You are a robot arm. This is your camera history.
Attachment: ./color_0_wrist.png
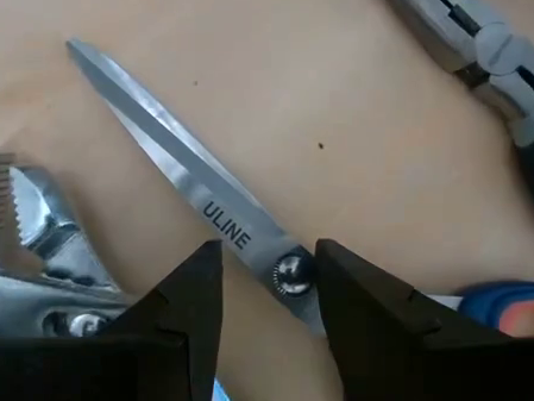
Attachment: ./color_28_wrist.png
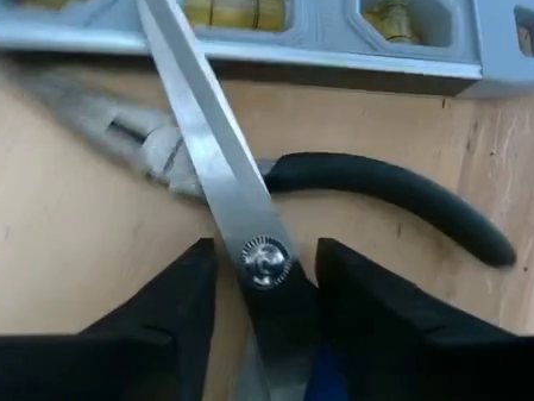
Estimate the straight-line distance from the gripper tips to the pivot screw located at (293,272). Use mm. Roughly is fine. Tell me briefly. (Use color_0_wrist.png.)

7 millimeters.

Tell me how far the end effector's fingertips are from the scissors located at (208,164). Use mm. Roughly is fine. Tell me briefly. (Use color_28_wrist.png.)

33 millimeters.

